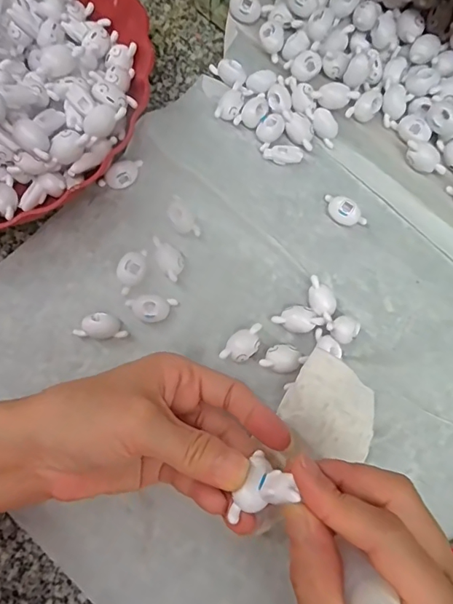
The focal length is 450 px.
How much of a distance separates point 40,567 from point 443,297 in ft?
1.049

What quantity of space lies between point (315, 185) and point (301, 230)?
0.040 m

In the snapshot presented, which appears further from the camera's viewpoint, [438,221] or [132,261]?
[438,221]

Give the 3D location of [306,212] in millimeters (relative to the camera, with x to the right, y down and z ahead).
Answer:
(59, -67, 333)

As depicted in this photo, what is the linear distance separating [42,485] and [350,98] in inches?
12.59

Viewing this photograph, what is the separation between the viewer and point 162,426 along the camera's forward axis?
0.197 meters

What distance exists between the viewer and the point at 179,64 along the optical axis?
35.8 cm

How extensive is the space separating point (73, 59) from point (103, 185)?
83mm

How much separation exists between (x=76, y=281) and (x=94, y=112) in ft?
0.369

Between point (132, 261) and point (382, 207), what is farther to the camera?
point (382, 207)

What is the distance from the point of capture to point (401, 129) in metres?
0.327

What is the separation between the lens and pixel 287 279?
0.321 meters

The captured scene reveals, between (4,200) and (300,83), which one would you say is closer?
(4,200)

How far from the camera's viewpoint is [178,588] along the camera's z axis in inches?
10.69

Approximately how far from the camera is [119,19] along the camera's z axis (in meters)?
0.335

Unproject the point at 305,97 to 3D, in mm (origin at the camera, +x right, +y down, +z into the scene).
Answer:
(59, -154, 336)

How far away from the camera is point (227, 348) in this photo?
294mm

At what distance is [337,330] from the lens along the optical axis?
291mm

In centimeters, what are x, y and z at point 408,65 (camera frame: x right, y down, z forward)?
(13.3, -17.3, 32.8)

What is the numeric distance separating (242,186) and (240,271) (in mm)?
62

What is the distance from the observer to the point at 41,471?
20.5 cm
